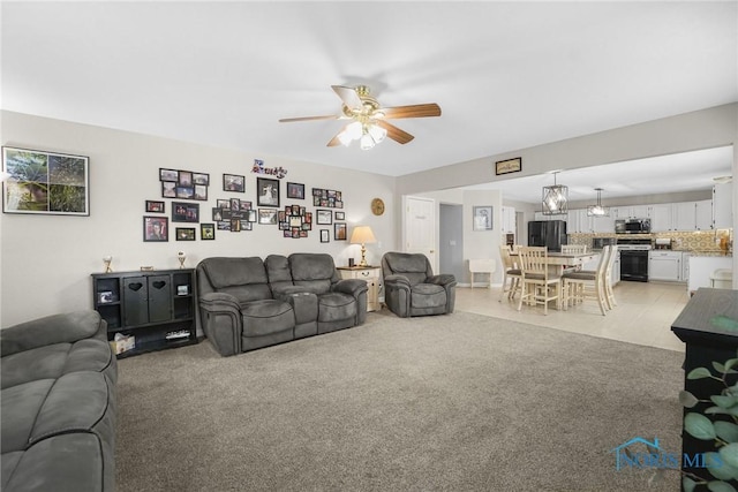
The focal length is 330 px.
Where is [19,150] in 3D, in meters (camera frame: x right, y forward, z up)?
(-3.29, 3.11, 0.90)

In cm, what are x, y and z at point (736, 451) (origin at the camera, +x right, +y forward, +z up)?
(58, 53, -33)

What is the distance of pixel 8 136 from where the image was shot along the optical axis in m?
3.08

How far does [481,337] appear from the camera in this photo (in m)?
3.92

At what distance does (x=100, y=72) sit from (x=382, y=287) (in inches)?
188

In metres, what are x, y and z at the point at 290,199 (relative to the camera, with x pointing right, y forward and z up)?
(-1.18, 4.96, 0.69)

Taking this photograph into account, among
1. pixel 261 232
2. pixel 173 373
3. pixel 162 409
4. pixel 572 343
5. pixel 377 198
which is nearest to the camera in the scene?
pixel 162 409

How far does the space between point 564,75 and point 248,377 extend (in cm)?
350

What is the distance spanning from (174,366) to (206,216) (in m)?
1.91

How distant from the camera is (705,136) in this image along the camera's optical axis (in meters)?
3.11

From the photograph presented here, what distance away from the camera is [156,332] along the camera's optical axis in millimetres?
3771

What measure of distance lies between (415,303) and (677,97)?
3542 mm

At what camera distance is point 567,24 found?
75.6 inches

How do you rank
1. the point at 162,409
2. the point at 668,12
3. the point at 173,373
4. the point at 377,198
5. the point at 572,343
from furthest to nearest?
the point at 377,198 → the point at 572,343 → the point at 173,373 → the point at 162,409 → the point at 668,12

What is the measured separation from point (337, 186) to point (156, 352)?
3.38 meters

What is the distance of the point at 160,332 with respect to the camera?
3801 millimetres

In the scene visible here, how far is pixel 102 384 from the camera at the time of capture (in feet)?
5.58

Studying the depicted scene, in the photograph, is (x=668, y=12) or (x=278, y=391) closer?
(x=668, y=12)

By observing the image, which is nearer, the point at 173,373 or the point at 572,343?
the point at 173,373

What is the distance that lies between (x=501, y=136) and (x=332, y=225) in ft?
9.22

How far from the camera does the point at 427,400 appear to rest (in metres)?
2.41

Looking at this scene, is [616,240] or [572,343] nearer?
[572,343]

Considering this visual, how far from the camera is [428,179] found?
5.70 meters
